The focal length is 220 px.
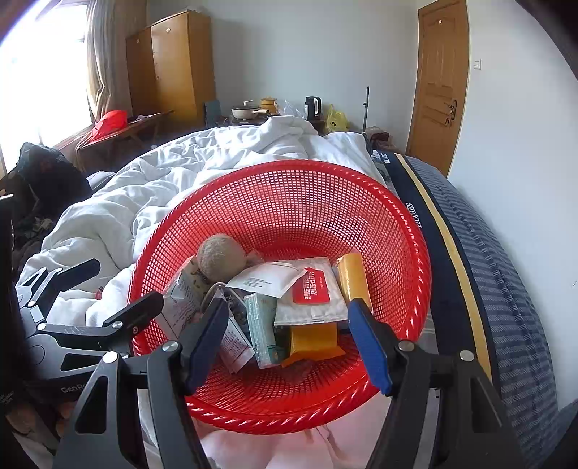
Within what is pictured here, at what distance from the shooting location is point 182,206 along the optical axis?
30.3 centimetres

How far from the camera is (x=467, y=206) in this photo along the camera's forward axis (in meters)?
0.801

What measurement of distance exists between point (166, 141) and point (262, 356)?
7.259ft

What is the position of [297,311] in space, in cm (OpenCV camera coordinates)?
(0.9, 7.0, 22.0)

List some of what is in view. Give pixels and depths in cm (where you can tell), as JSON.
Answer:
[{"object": "red mesh basket", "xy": [397, 231]}, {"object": "pale green tissue pack", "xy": [261, 326], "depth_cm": 20.8}]

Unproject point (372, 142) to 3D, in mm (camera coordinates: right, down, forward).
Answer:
(963, -1150, 2226)

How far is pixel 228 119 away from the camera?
6.857 feet

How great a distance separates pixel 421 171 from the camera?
1.066 m

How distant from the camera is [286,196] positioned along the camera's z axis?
0.346 meters

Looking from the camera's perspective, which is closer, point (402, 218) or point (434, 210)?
point (402, 218)

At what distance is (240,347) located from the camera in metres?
0.211

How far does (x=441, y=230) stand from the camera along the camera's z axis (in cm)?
64.8

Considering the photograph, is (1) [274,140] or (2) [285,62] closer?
(1) [274,140]

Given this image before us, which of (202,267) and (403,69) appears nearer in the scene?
(202,267)

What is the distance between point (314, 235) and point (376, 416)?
0.277m

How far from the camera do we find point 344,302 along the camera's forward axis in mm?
229

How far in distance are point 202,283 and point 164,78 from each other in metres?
2.465

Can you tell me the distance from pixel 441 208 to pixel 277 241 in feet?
2.570
